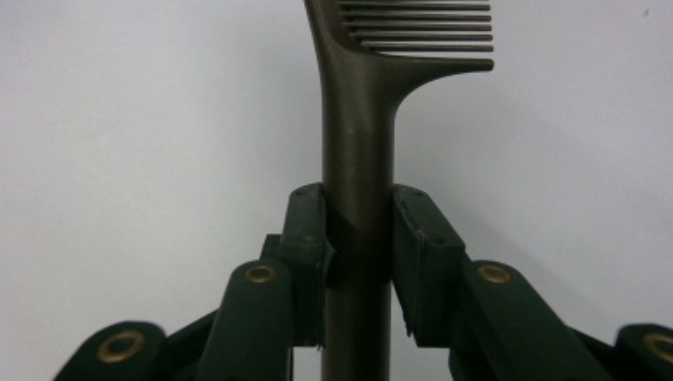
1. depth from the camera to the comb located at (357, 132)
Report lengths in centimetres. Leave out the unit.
7.6
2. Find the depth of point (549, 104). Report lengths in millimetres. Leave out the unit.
176
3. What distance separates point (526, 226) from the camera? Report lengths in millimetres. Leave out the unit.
164
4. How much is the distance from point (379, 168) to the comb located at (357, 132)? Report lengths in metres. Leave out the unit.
0.009
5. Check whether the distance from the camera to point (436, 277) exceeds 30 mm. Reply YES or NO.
YES
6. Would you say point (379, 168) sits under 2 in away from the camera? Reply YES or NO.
NO
